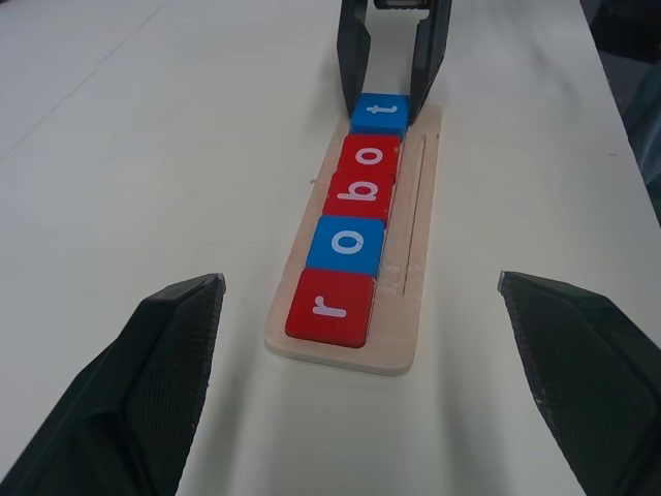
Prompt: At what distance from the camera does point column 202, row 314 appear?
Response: Estimated at 90 millimeters.

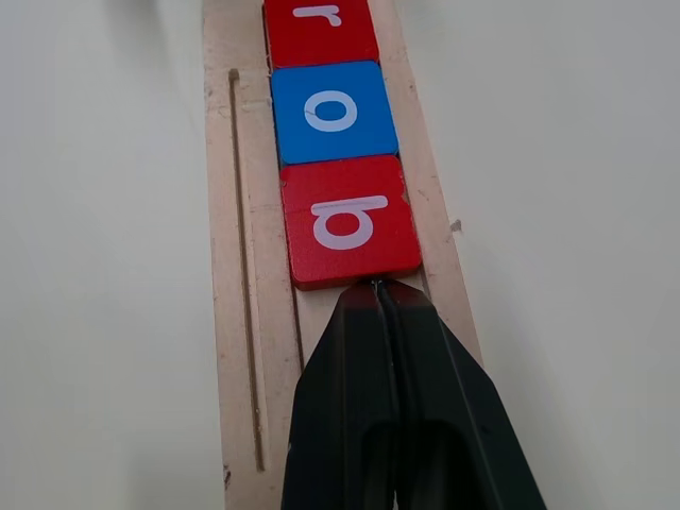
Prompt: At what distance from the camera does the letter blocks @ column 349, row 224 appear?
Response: Estimated at 96 millimeters.

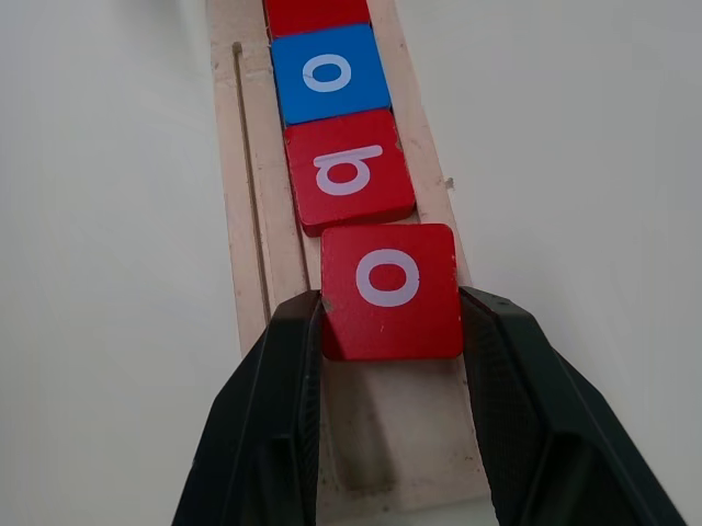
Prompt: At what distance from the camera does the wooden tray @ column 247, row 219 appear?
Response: Estimated at 111 millimeters.

